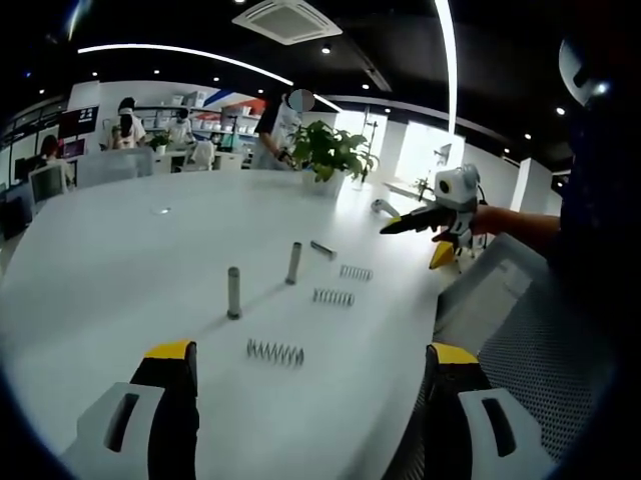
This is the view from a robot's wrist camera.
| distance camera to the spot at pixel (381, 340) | 217 mm. |
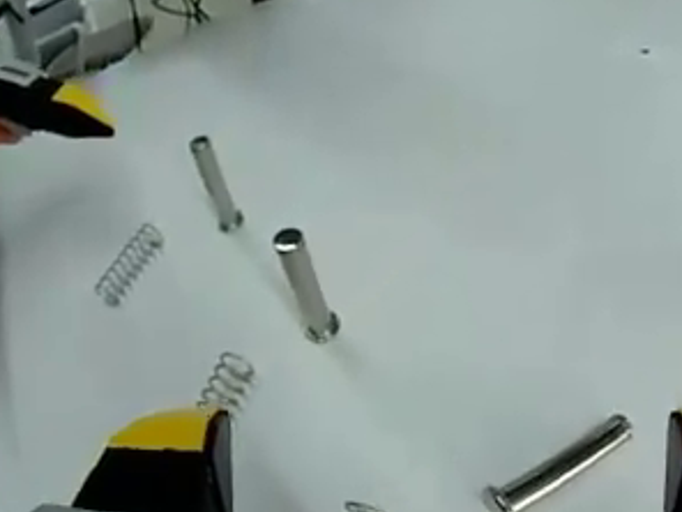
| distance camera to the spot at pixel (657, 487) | 135 mm. |
